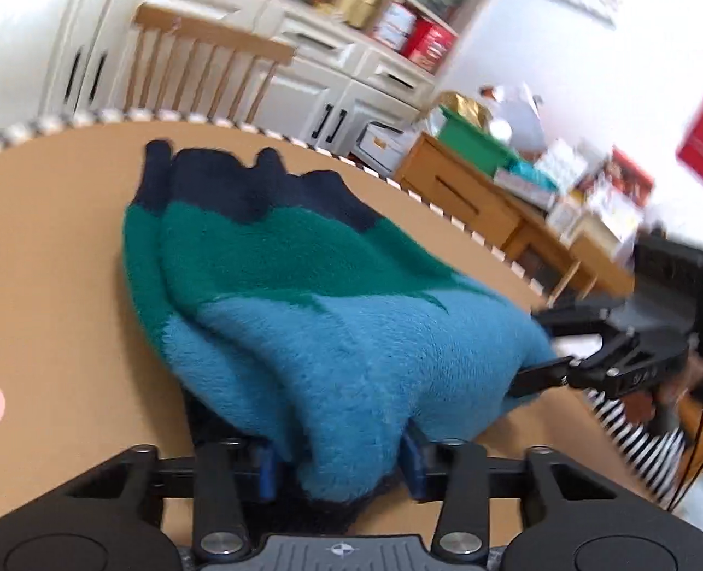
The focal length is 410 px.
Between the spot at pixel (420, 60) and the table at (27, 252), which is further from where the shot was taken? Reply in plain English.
The spot at pixel (420, 60), by depth.

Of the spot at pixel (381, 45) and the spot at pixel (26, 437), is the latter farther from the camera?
no

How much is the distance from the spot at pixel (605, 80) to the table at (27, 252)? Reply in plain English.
I get 1661 millimetres.

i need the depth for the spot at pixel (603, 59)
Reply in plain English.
Depth: 1146 millimetres.

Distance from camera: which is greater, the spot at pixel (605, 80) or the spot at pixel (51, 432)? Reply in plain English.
The spot at pixel (605, 80) is further away.

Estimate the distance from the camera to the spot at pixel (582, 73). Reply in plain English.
Close to 1210 millimetres.

